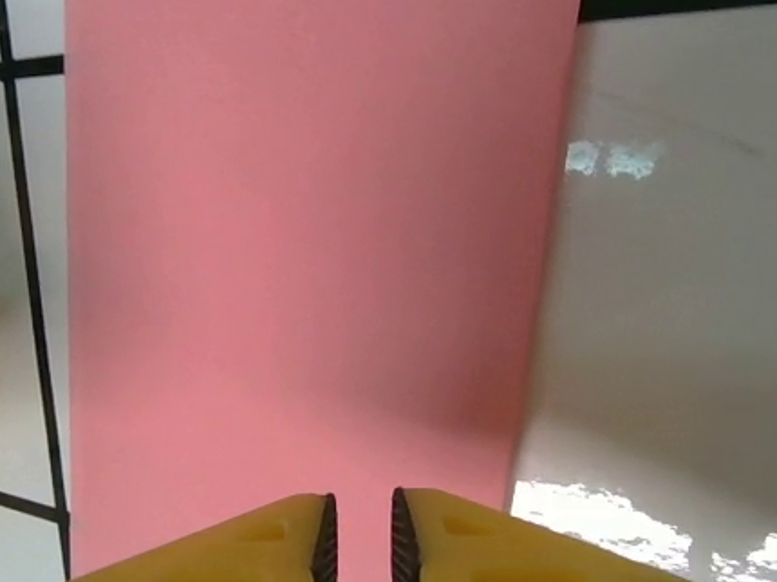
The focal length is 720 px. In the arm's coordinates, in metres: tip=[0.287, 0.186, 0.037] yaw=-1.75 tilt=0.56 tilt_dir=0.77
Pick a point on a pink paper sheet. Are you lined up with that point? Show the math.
Pink paper sheet: pixel (320, 17)
Where the gripper would land: (440, 451)
Gap right in the image: about -0.019 m
Gap up in the image: about 0.070 m
Image right, in the arm's axes = (cos(yaw), sin(yaw)) = (cos(-1.75), sin(-1.75)) = (-0.178, -0.984)
Image up, in the arm's axes = (-sin(yaw), cos(yaw)) = (0.984, -0.178)
Move = gap right * image right + gap up * image up = -0.019 * (-0.178, -0.984) + 0.070 * (0.984, -0.178) = (0.072, 0.006) m
New position = tip + move = (0.287, 0.186) + (0.072, 0.006) = (0.359, 0.192) m
Length of the move = sqrt(0.072^2 + 0.006^2) = 0.072 m
Lined up (within 0.02 m)? 0.072 >= 0.02, so no
